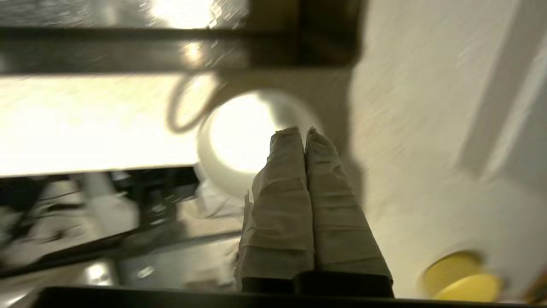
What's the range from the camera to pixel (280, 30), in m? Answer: 0.448 m
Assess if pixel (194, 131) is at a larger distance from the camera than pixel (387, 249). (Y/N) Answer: N
